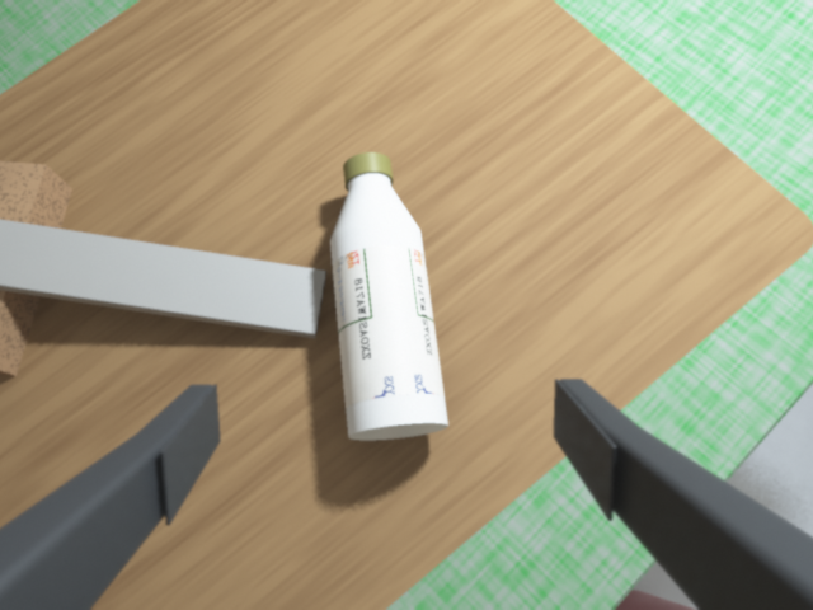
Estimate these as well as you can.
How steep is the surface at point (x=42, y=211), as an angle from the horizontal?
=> 90 deg.
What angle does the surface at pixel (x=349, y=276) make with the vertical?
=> 54 deg.
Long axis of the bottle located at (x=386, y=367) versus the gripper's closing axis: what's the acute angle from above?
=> 85 deg.
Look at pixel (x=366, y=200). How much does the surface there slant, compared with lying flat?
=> 24 deg.
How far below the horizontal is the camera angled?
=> 72 deg.
